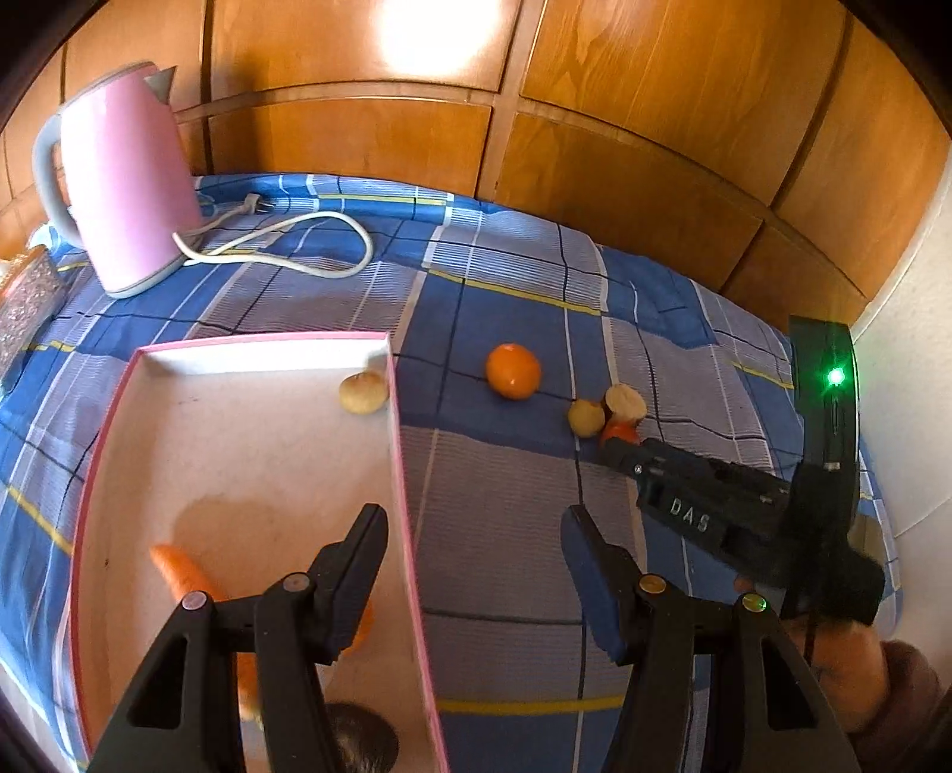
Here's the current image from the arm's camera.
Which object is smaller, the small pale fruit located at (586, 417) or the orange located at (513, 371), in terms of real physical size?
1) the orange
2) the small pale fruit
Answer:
2)
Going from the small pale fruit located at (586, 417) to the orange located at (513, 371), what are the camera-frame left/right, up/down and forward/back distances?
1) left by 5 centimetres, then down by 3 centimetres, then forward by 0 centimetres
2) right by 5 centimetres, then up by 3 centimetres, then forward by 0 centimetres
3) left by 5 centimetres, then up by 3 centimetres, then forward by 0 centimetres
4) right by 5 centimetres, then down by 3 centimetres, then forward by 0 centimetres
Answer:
3)
